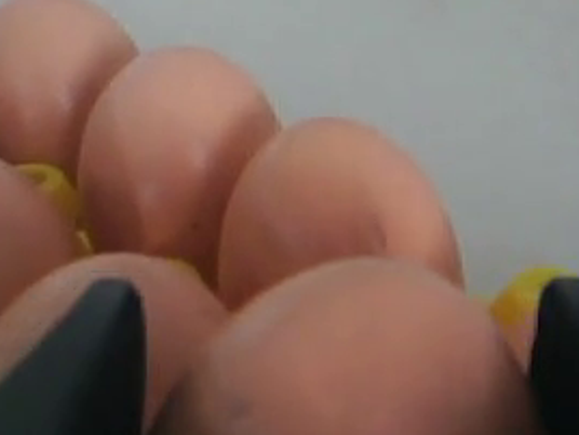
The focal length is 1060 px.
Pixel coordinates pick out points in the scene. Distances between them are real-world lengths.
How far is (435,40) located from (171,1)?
0.366ft

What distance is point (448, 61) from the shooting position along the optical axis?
34.9 centimetres

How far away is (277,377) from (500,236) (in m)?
0.18

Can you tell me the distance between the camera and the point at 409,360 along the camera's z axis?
0.10 metres

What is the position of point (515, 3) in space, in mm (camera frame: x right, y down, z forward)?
(83, -78, 382)

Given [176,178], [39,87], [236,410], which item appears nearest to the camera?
[236,410]

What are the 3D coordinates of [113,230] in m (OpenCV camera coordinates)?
(-0.033, 0.002, 0.206)

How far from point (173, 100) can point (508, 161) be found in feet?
0.41

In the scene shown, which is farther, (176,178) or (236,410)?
(176,178)

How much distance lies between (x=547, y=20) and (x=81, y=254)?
22.1 cm

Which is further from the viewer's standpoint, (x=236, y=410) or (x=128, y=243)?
(x=128, y=243)

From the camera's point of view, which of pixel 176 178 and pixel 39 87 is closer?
pixel 176 178

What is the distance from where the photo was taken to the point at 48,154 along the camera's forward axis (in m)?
0.24

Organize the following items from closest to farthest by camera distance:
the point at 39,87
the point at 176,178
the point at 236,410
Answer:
the point at 236,410
the point at 176,178
the point at 39,87

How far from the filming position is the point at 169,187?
0.660ft

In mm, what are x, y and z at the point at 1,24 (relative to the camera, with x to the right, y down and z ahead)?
(-66, -44, 247)

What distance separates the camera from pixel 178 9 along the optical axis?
0.41 meters

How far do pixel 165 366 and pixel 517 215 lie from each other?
0.528 feet

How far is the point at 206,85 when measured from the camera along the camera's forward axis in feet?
0.69

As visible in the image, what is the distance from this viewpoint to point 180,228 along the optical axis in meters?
0.20

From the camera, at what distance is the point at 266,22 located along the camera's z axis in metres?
0.39

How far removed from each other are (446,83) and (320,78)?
0.04 meters

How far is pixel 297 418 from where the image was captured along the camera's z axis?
0.10 m
